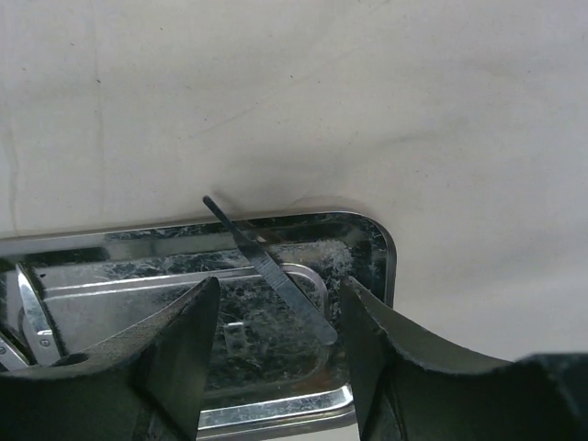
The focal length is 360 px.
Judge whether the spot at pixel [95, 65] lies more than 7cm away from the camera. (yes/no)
yes
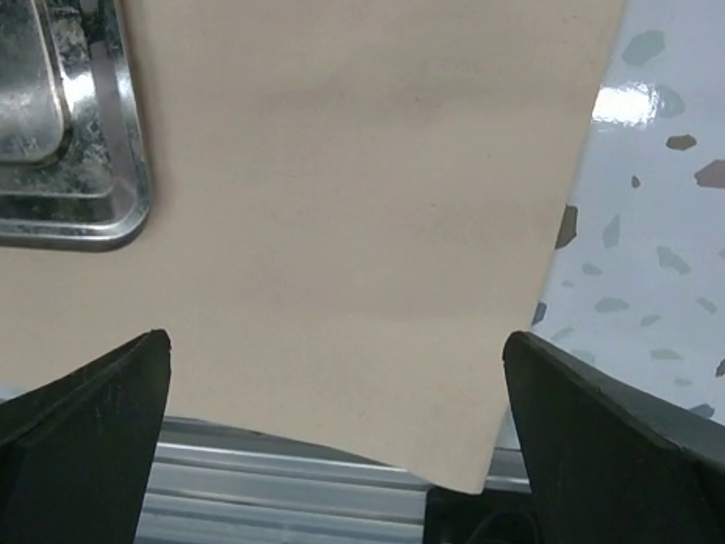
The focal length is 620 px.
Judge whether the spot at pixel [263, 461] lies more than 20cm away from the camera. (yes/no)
yes
